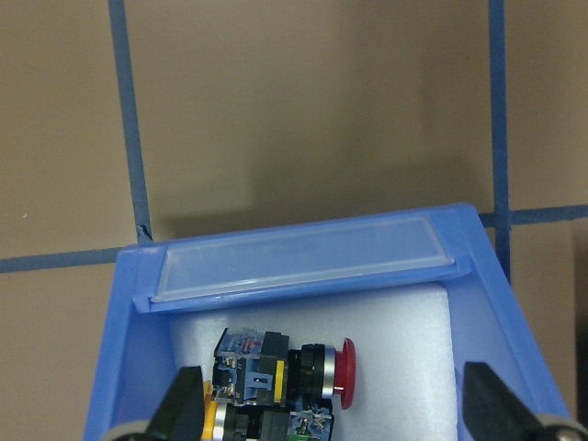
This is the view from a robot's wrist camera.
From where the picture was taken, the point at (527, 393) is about 178mm away.
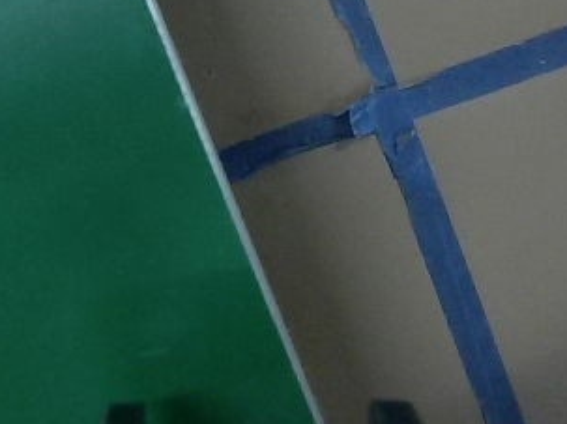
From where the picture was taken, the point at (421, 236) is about 233mm away.
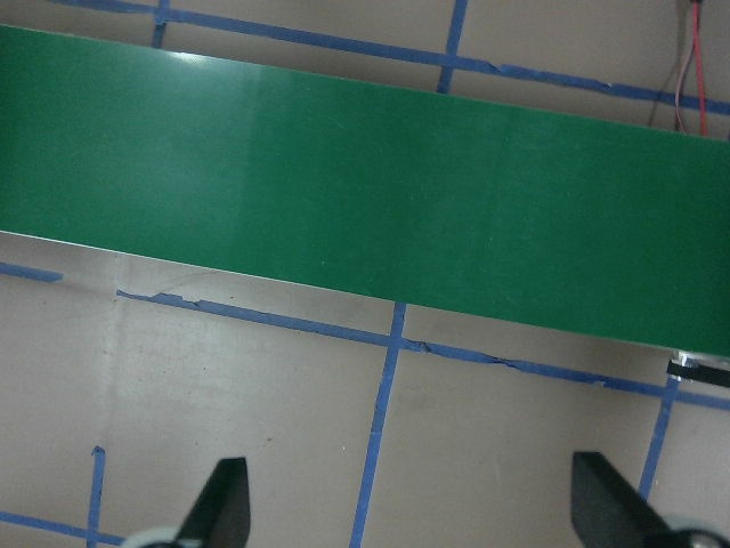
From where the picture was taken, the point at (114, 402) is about 477mm away.
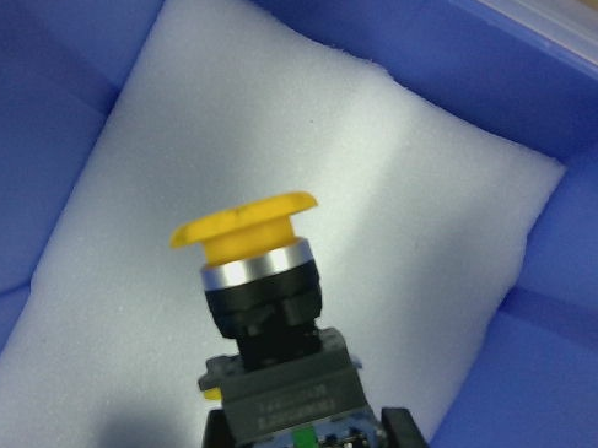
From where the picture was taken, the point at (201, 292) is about 235mm away.
